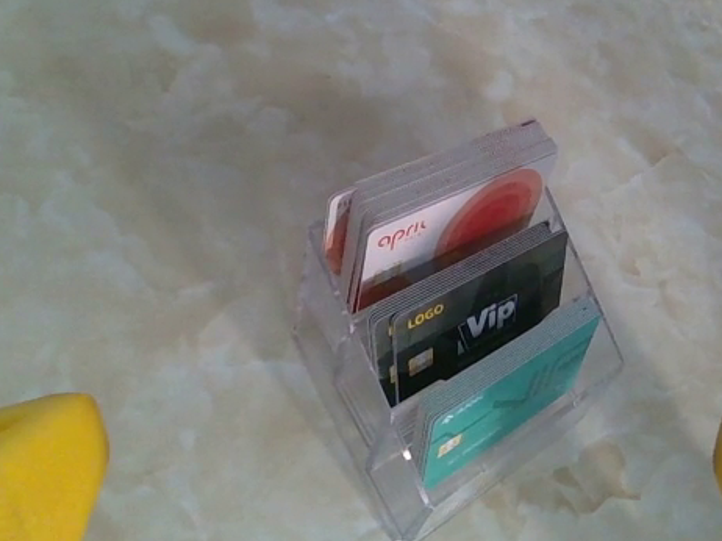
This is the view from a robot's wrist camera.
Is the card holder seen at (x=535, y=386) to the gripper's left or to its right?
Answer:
Right!
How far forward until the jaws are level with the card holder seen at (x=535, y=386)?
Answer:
Roughly 0.118 m.
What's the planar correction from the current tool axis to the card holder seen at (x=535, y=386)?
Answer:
0.050 m to the right, 0.099 m down.
